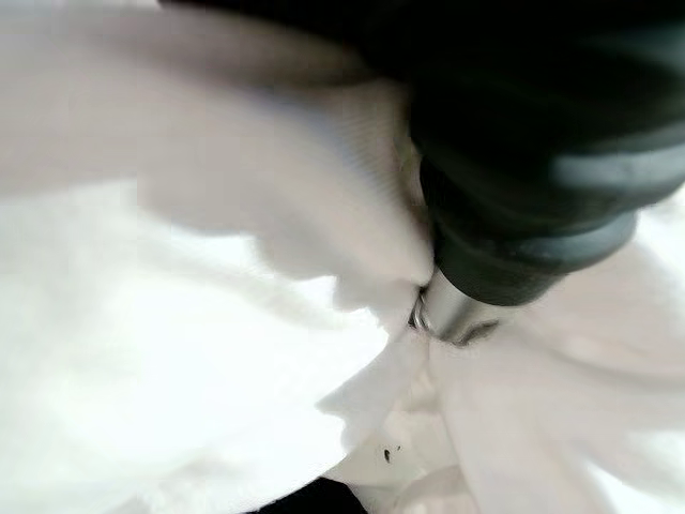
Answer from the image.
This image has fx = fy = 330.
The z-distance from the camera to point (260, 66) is 68 mm.
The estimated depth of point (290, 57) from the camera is 68 mm.
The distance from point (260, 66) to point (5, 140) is 52 mm.
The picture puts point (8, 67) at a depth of 61 mm.
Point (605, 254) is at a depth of 71 mm.
